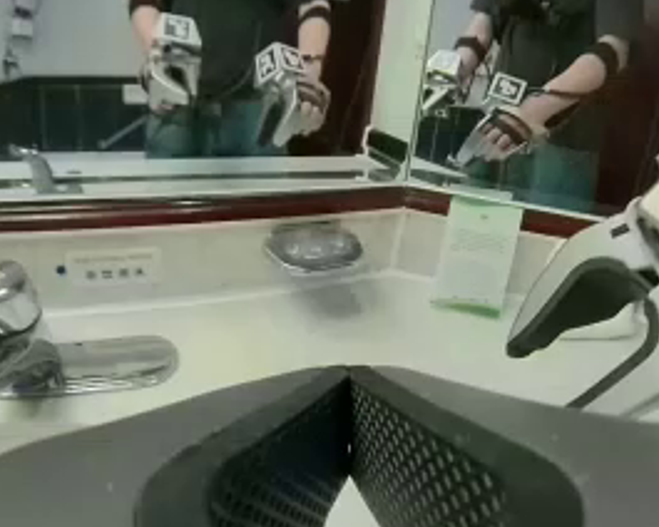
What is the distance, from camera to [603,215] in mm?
436

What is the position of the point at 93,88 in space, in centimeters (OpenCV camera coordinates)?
(-148.9, -102.2, 192.7)

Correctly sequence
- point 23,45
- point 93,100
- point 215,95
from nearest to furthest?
point 215,95
point 23,45
point 93,100

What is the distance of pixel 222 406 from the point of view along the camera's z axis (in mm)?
90

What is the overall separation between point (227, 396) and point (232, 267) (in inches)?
14.15

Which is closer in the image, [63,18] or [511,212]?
[511,212]

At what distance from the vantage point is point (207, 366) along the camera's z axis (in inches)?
14.41

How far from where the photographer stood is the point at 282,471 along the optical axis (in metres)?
0.084

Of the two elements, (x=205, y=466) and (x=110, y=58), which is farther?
(x=110, y=58)

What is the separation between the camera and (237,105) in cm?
94.5

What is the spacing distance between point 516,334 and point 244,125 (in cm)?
93.8

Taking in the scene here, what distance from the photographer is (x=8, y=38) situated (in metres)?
1.399

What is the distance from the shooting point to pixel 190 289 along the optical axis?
436mm

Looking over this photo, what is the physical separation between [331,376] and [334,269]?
29.3 cm

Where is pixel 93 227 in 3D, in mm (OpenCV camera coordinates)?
(-244, -29, 352)

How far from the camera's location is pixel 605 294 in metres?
0.203

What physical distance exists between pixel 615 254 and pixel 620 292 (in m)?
0.027

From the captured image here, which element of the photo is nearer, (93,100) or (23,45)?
(23,45)

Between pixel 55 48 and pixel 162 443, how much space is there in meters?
2.586

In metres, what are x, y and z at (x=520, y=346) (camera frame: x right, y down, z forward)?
(0.123, 0.058, 0.230)

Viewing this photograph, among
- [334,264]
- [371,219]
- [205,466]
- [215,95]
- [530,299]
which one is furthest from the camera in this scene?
[215,95]

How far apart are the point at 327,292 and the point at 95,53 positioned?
7.520 feet

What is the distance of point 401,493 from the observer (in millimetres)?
90
